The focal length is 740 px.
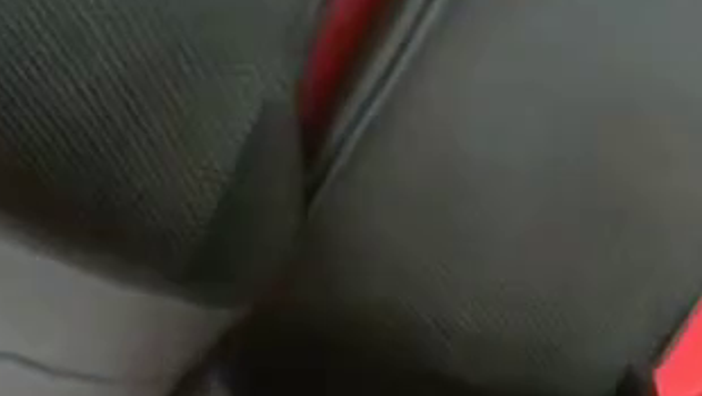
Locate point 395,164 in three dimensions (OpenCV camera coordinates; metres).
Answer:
(0.007, -0.005, 0.117)

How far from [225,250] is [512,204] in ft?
0.160

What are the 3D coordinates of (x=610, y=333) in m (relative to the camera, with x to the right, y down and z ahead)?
(0.050, 0.026, 0.141)

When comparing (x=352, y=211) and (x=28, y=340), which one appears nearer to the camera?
(x=28, y=340)

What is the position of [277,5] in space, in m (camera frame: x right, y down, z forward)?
(-0.010, -0.026, 0.104)

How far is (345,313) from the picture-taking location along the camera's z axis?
0.126 meters

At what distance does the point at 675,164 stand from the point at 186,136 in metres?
0.083

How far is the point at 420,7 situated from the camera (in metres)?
0.108

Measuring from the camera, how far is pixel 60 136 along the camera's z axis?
102 mm

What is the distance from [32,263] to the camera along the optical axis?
83 millimetres

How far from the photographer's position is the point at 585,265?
13.3cm

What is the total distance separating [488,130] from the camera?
4.66 inches

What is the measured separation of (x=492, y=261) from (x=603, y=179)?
0.023 metres

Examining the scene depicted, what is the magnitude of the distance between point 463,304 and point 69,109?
0.234 ft

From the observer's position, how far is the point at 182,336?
99 millimetres

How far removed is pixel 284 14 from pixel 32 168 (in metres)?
0.041

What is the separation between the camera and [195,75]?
105mm

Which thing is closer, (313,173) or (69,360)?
(69,360)

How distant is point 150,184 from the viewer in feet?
0.353

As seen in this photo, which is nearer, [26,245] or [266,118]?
[26,245]

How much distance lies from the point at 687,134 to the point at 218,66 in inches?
3.13
